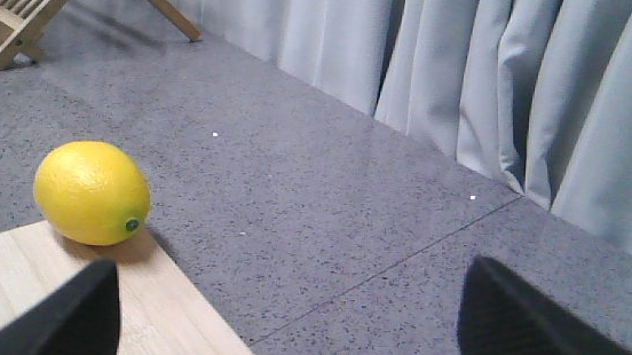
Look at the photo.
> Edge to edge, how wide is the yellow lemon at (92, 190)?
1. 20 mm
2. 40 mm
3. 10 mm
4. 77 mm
4.
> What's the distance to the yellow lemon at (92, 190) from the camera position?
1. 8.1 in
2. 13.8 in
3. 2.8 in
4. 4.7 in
2.
